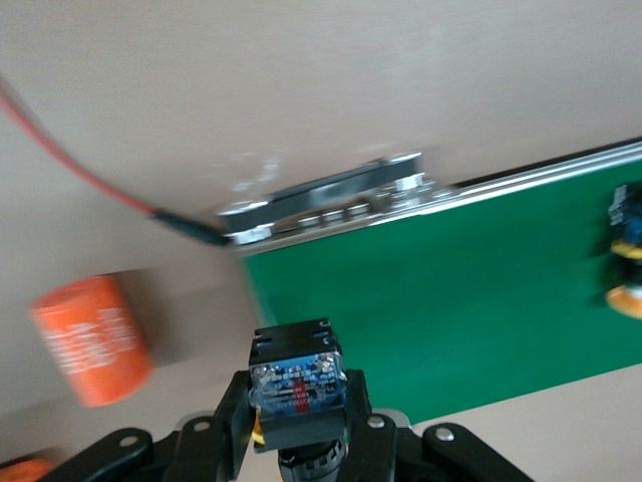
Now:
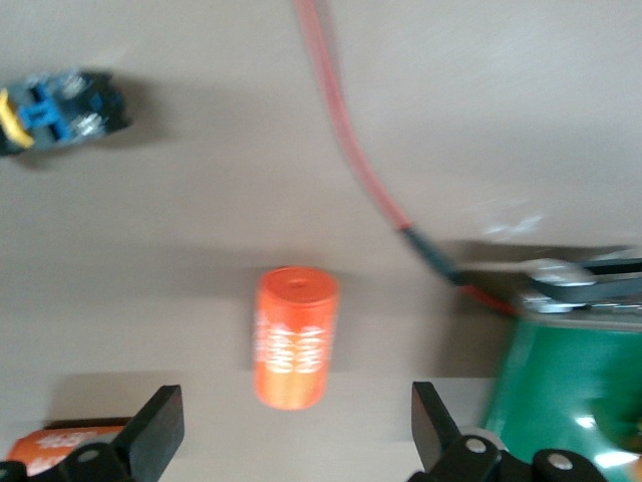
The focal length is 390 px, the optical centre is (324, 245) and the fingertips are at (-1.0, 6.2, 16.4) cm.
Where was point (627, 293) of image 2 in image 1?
[318, 205]
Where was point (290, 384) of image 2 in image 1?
[89, 381]
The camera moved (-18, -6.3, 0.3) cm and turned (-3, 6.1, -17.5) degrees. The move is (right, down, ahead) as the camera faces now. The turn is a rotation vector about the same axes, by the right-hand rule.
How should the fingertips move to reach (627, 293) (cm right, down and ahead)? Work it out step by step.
In image 1: (318, 205)
Lens distortion: small
Without the rotation = (318, 205) rotated by (3, -6.1, 17.5) degrees = (292, 178)
Disparity in x = 292 − 627 = -335 px
Pixels from centre = 292 − 324 = -32 px
Depth = (focal length × move right − pixels from centre × move ahead) ÷ disparity = (390 × (-18) − (-32) × 0.3) ÷ (-335) = (-7020 − (-9.6)) ÷ (-335) = -7010.4 ÷ (-335) = 20.9 cm
Right of the camera ≈ 16.5 cm
Down from the camera ≈ 2.6 cm
From the fingertips = (right, down, depth) − fingertips = (16.5, 2.6, 20.9) − (-1.0, 6.2, 16.4) = (17.5, -3.6, 4.5) cm
Is that point where the fingertips would close? no
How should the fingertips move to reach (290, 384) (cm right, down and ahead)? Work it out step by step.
In image 1: (89, 381)
Lens distortion: small
Without the rotation = (89, 381) rotated by (3, -6.1, 17.5) degrees = (2, 281)
Disparity in x = 2 − 290 = -288 px
Pixels from centre = 2 − 324 = -322 px
Depth = (focal length × move right − pixels from centre × move ahead) ÷ disparity = (390 × (-18) − (-322) × 0.3) ÷ (-288) = (-7020 − (-96.6)) ÷ (-288) = -6923.4 ÷ (-288) = 24.0 cm
Right of the camera = (x − centre x) × depth ÷ focal length = (290 − 324) × 24.0 ÷ 390 = -2.1 cm
Down from the camera = (y − centre y) × depth ÷ focal length = (384 − 245) × 24.0 ÷ 390 = 8.6 cm
From the fingertips = (right, down, depth) − fingertips = (-2.1, 8.6, 24.0) − (-1.0, 6.2, 16.4) = (-1.1, 2.4, 7.6) cm
Is that point where the fingertips would close? no
